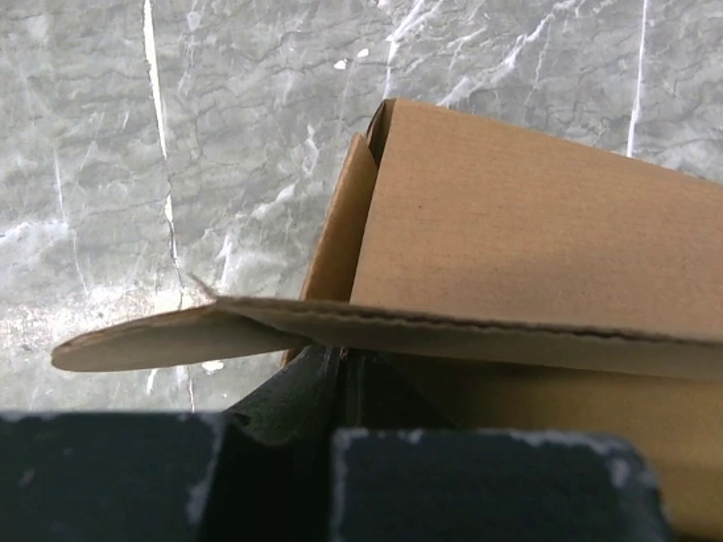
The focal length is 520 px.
(1) For this image, is the camera closer to the surface at x=335, y=398 or not, when compared with the surface at x=674, y=17?
Solution: Yep
(2) how far away is the surface at x=335, y=398 from the surface at x=577, y=241
Round it.
Solution: 8 cm
(3) What's the depth of the surface at x=478, y=44 in this frame? Round it.
Solution: 21 cm
(4) What's the camera's distance to the surface at x=492, y=32? Round it.
Solution: 21 cm
(5) What's the depth to the surface at x=114, y=182? Round it.
Solution: 18 cm
(6) What's the difference between how far the surface at x=202, y=60 is and how far the surface at x=577, y=241 is from the camera? Round it.
Solution: 6 cm
(7) How far is the surface at x=114, y=182 to the surface at x=674, y=17? Round it.
Solution: 25 cm
